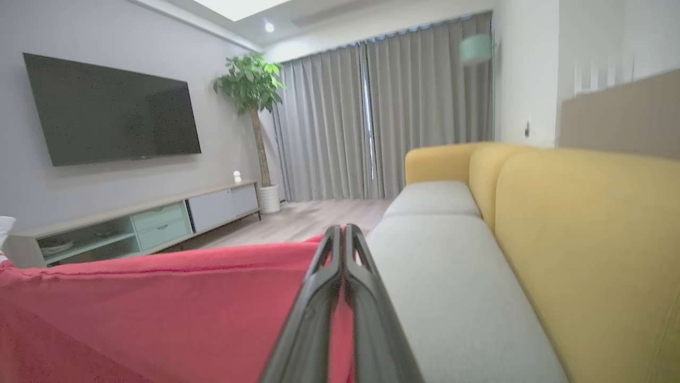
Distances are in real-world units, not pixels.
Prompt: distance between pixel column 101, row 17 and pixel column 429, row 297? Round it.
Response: 10 ft

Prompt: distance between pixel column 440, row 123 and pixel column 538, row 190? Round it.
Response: 9 ft

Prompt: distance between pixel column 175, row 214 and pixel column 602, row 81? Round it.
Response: 9 ft

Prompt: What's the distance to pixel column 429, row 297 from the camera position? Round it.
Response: 2 ft

